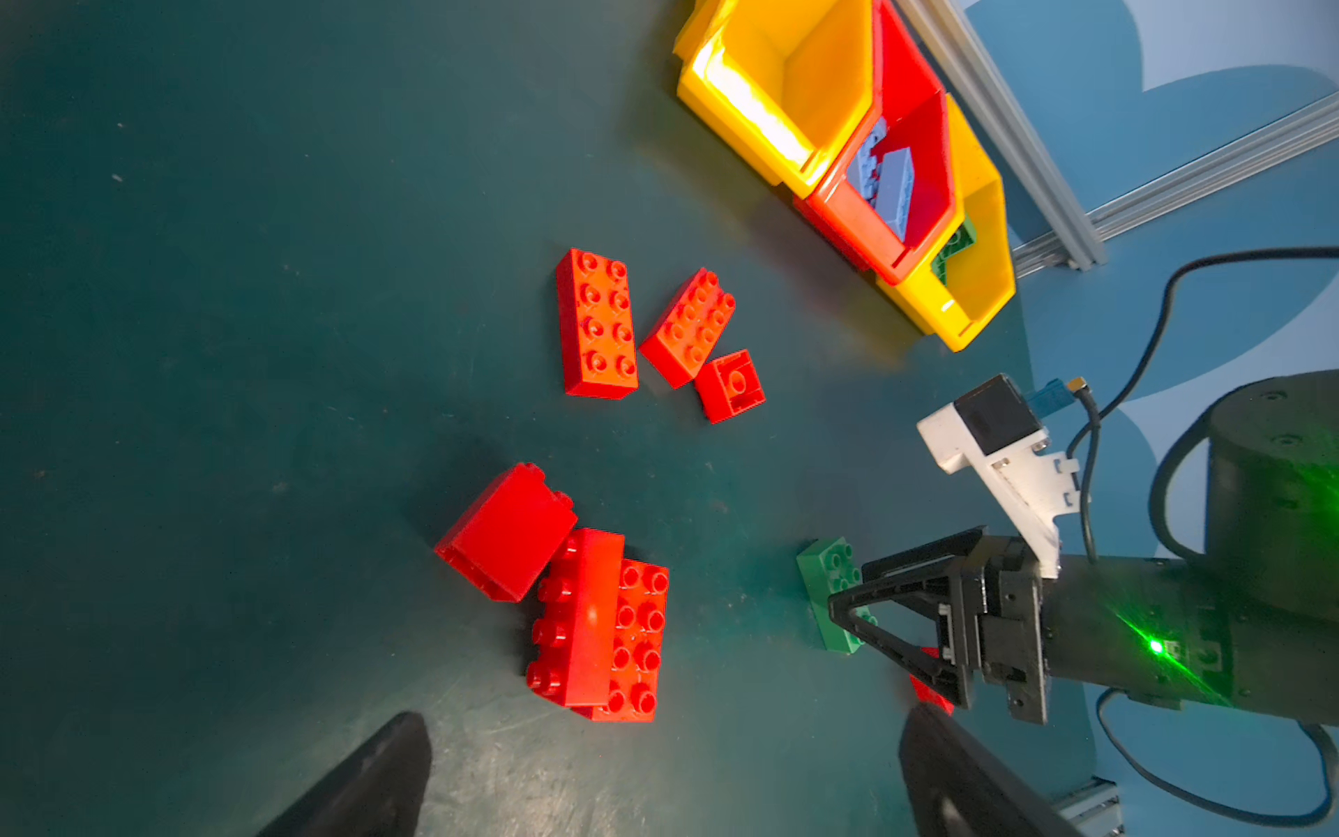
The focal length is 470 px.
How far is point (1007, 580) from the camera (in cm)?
22.2
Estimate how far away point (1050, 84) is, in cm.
57.2
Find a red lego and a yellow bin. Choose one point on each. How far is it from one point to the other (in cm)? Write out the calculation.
Red lego: pixel (504, 538), depth ≈ 16.9 cm
Yellow bin: pixel (778, 59), depth ≈ 39.9 cm
Offset across the image ≈ 37.6 cm
Depth offset = 39.9 − 16.9 = 23.0 cm
Total distance = √(offset across the image² + depth offset²) = √(37.6² + 23.0²) = 44.1 cm
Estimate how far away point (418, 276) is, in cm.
19.8
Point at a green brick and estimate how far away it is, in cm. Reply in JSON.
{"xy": [830, 573], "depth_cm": 29.8}
